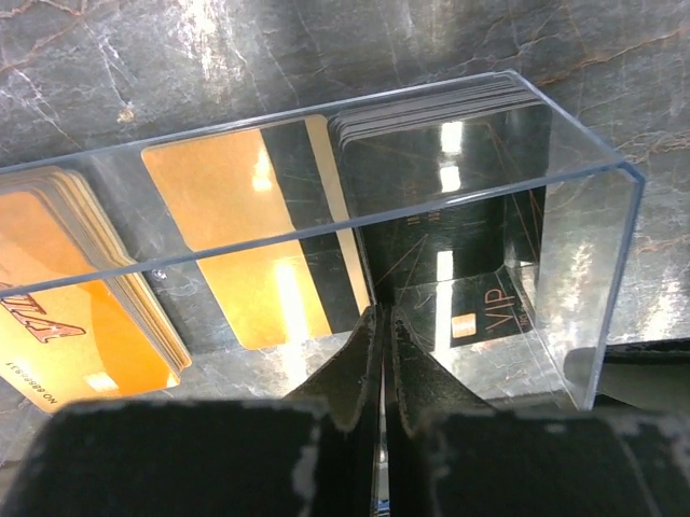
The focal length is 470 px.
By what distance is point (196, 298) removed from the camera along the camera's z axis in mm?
179

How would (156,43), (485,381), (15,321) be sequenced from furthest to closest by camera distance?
(485,381), (15,321), (156,43)

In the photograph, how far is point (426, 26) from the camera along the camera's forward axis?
123mm

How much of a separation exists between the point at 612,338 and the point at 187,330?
0.190 meters

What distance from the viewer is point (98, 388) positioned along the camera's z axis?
184mm

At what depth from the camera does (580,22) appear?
0.405ft

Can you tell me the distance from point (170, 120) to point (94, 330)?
3.04 inches

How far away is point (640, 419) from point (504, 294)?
12.6 cm

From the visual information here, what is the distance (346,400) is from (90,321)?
118 millimetres

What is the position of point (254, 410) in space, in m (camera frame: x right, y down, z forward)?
(-0.006, 0.011, 0.035)

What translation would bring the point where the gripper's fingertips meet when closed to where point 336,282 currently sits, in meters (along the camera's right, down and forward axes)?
(-0.015, -0.010, 0.022)

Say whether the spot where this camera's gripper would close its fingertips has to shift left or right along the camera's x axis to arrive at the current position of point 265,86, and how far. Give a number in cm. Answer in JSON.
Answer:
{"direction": "left", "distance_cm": 3.4}

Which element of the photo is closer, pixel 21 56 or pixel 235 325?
pixel 21 56

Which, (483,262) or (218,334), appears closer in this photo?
(483,262)

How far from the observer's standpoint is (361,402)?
0.076m

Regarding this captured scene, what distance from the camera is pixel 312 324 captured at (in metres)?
0.187

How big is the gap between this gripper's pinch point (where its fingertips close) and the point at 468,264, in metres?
0.032

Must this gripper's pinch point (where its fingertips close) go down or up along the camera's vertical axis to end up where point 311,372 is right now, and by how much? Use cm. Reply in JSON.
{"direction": "down", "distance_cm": 3.2}

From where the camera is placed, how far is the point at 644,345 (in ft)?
0.405

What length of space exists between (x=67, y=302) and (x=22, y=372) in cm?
4.1

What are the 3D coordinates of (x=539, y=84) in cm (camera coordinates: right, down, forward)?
(5.8, -5.2, 13.4)

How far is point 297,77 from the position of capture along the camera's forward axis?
0.428 ft

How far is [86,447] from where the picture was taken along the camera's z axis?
34 mm

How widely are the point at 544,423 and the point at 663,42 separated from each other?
14.5cm

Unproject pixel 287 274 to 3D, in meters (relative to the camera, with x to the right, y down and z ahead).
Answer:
(-0.020, 0.006, 0.168)

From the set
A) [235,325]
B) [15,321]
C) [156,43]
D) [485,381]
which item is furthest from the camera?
[485,381]

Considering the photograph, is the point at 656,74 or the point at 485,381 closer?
the point at 656,74
